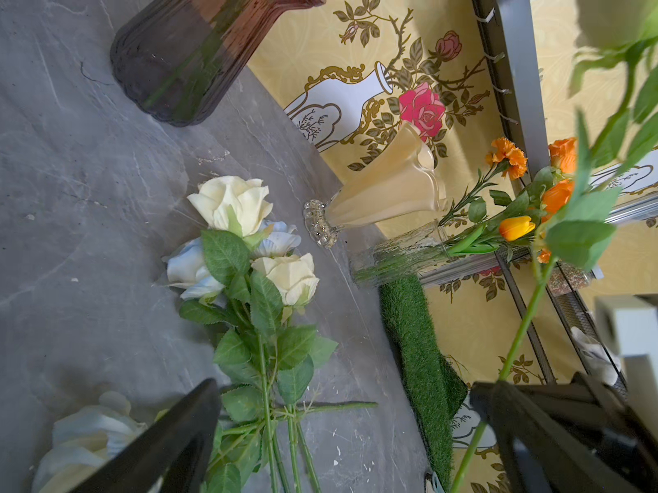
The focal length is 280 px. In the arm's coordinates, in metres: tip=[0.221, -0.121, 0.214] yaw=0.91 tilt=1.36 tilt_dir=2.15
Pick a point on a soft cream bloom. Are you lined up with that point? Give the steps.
Soft cream bloom: pixel (289, 271)
Spot straight below the gripper: (91, 442)
Error right in the image: about 0.079 m
Error up in the image: about 0.145 m
Image right, in the arm's axes = (cos(yaw), sin(yaw)) = (cos(0.91), sin(0.91)) = (0.614, 0.790)
Image up, in the arm's axes = (-sin(yaw), cos(yaw)) = (-0.790, 0.614)
Move = error right * image right + error up * image up = 0.079 * (0.614, 0.790) + 0.145 * (-0.790, 0.614) = (-0.066, 0.151) m
New position = tip + move = (0.221, -0.121) + (-0.066, 0.151) = (0.155, 0.030) m
Length of the move = sqrt((-0.066)^2 + 0.151^2) = 0.165 m
Lined up (within 0.02 m)? 0.165 >= 0.02, so no
